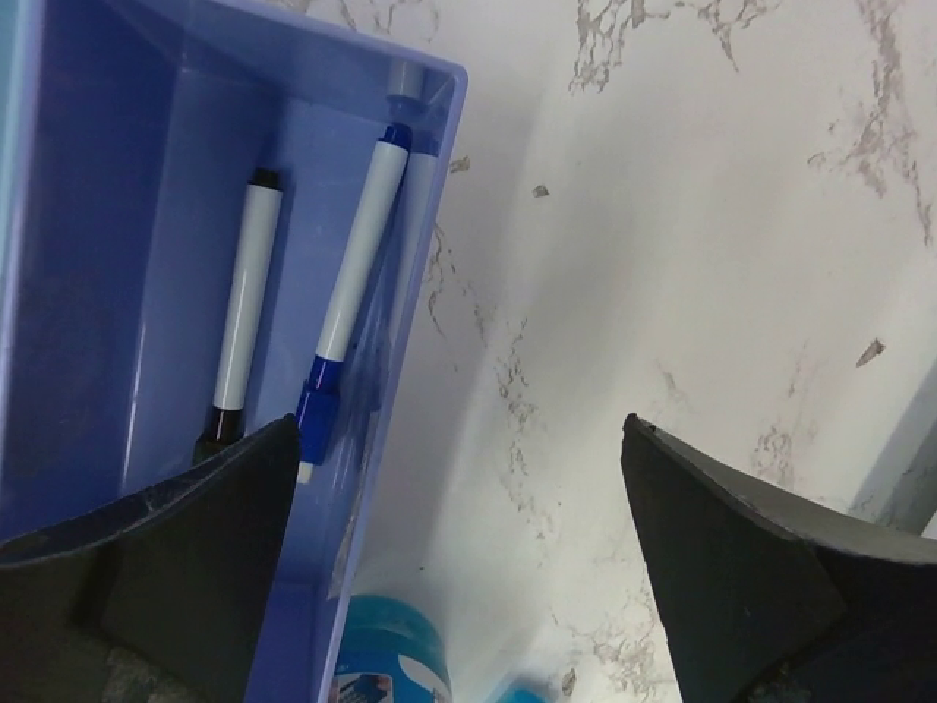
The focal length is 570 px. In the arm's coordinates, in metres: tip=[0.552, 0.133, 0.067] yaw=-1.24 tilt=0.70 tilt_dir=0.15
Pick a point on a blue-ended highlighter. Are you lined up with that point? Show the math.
Blue-ended highlighter: at (316, 410)
Going straight down, the gripper lands at: (438, 389)
Offset right in the image ≈ -0.040 m
Offset up in the image ≈ -0.001 m
Image right, in the arm's axes = (cos(yaw), sin(yaw)) = (cos(-1.24), sin(-1.24)) = (0.325, -0.946)
Image up, in the arm's axes = (-sin(yaw), cos(yaw)) = (0.946, 0.325)
Move = offset right * image right + offset up * image up = -0.040 * (0.325, -0.946) + (-0.001) * (0.946, 0.325) = (-0.014, 0.038) m
New position = tip + move = (0.552, 0.133) + (-0.014, 0.038) = (0.538, 0.171) m
Distance to move = sqrt((-0.014)^2 + 0.038^2) = 0.040 m
Lined up (within 0.02 m)? 0.040 >= 0.02, so no
